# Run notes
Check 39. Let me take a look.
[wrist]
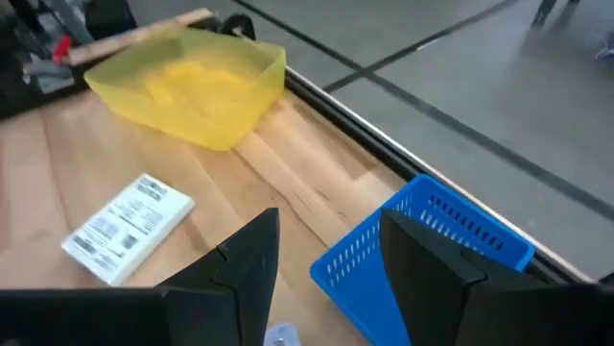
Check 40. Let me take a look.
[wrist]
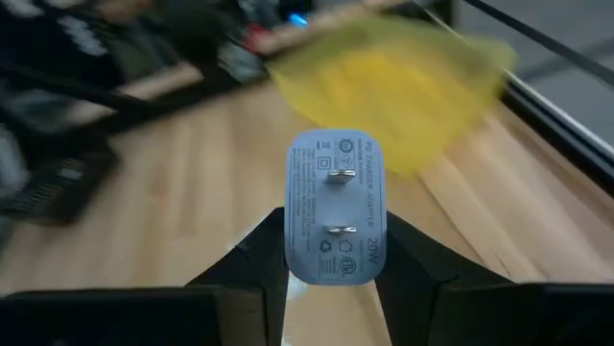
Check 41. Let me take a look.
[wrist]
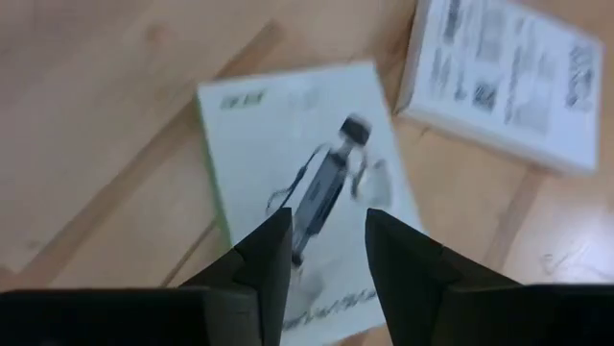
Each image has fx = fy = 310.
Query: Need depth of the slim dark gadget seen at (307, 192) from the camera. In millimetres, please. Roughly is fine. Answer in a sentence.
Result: It's about 131 mm away.
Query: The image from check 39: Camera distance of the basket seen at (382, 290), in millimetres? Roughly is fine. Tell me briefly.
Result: Roughly 292 mm from the viewpoint.
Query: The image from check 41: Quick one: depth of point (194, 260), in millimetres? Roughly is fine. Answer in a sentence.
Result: It's roughly 129 mm from the lens.
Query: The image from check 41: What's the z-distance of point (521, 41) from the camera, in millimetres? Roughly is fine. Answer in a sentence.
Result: It's 174 mm away.
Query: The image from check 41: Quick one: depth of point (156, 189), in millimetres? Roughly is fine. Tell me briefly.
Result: 131 mm.
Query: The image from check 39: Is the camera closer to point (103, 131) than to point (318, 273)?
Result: No.
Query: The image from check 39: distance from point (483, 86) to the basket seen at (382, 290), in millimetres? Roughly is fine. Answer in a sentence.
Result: I get 2000 mm.
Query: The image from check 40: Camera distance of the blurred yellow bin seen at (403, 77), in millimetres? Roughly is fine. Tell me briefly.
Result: Looks like 469 mm.
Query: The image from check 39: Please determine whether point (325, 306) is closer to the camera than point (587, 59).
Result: Yes.
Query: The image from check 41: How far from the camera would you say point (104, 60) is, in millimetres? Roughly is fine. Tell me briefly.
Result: Looks like 135 mm.
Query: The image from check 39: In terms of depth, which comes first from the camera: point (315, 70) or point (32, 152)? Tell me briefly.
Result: Should be point (32, 152).
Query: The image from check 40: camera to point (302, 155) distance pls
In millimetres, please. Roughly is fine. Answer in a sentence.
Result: I'd estimate 87 mm.
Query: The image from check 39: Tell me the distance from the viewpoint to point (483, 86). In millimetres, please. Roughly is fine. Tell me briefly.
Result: 1895 mm from the camera.
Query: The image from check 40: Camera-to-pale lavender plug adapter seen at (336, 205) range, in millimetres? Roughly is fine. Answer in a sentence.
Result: It's roughly 84 mm from the lens.
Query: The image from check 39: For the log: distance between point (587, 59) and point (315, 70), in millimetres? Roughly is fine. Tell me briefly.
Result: Around 1768 mm, point to point.
